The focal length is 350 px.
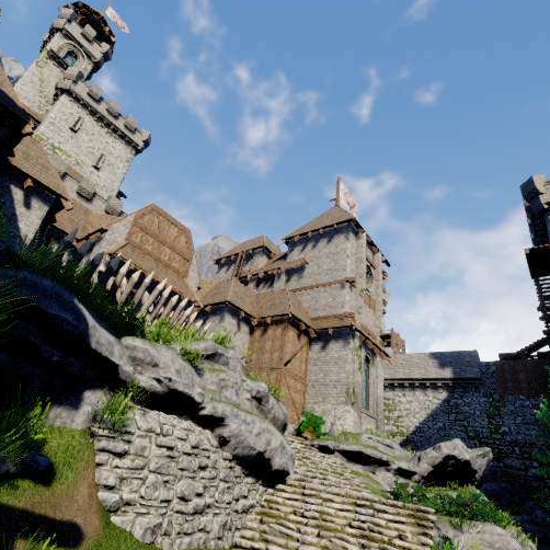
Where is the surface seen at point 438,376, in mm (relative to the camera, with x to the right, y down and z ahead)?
(15484, 9643, 35022)

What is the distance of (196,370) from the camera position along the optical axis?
10.4 metres

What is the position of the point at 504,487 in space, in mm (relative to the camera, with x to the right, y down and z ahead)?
(17023, 15830, 27942)

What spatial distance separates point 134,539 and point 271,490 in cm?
620

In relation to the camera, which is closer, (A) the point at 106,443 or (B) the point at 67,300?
(B) the point at 67,300

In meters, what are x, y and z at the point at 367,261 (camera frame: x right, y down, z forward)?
(7.55, -1.17, 29.75)

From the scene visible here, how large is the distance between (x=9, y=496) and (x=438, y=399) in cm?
3630

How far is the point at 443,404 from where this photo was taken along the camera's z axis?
34151 mm

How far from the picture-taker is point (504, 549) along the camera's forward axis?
10549 mm

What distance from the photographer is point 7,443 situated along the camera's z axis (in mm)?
4684

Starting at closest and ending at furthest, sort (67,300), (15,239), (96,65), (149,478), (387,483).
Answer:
(67,300), (149,478), (15,239), (387,483), (96,65)

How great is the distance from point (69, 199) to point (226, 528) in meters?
14.3

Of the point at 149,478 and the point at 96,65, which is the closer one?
the point at 149,478

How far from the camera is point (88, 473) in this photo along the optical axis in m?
6.45

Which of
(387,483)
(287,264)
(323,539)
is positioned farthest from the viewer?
(287,264)

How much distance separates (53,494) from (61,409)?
1.45 meters

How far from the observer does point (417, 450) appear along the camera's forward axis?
3348cm

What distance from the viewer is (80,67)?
139ft

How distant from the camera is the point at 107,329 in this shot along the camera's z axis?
7.48 metres

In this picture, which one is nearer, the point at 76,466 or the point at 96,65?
the point at 76,466

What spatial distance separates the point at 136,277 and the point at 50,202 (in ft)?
24.7

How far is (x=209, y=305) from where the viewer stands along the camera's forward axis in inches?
941

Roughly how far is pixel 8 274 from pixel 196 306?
19.7 m
